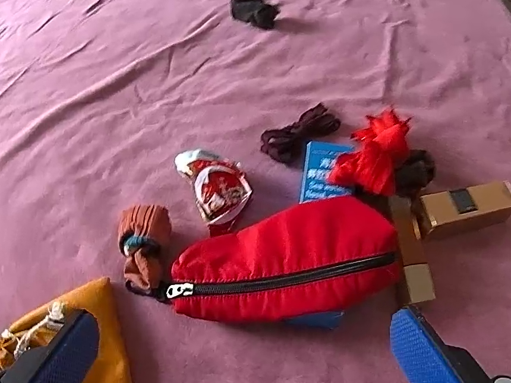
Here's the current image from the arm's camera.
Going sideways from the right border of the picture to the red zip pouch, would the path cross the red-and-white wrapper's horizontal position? no
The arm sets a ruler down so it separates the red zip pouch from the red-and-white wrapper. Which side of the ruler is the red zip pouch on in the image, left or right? right
